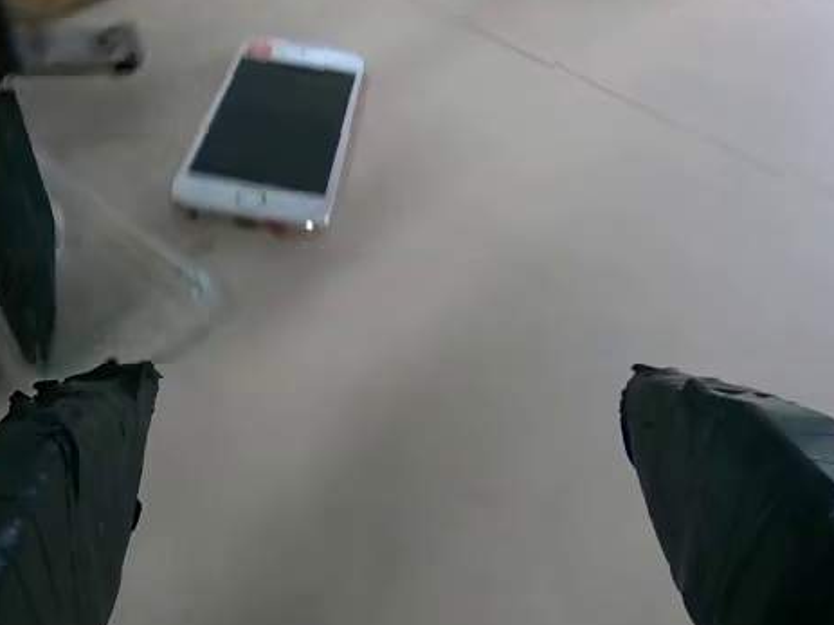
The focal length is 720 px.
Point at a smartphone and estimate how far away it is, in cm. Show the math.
Position in the image: (276, 132)
Endpoints: (207, 118), (345, 149)
Apparent size = √((345 − 207)² + (149 − 118)²) = 141 px
Actual size ≈ 5.3 cm
Depth = focal length × actual size / apparent size = 720 × 5.3 / 141 = 27.1 cm
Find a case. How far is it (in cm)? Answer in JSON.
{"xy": [134, 290], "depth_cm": 21.2}
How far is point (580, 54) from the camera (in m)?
0.32
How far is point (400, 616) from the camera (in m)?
0.15
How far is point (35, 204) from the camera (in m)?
0.19
